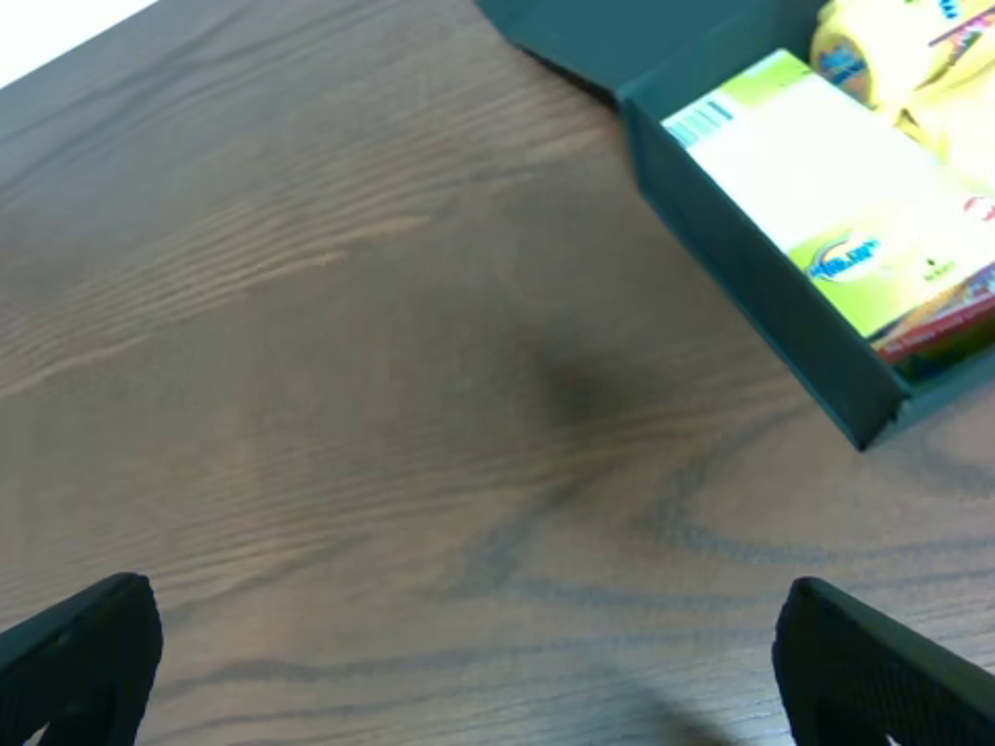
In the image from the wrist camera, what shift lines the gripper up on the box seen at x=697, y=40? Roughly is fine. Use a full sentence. Lining up the fingers on the box seen at x=697, y=40 means moving them 11cm to the right and 7cm up.
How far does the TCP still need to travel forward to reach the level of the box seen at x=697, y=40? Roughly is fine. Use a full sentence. The remaining forward travel before the fingers are even with the box seen at x=697, y=40 is 29cm.
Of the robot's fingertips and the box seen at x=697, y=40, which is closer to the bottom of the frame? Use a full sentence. The robot's fingertips are closer to the bottom edge than the box seen at x=697, y=40.
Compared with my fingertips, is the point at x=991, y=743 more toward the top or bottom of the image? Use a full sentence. The point at x=991, y=743 is nearer the bottom of the image than the fingertips.
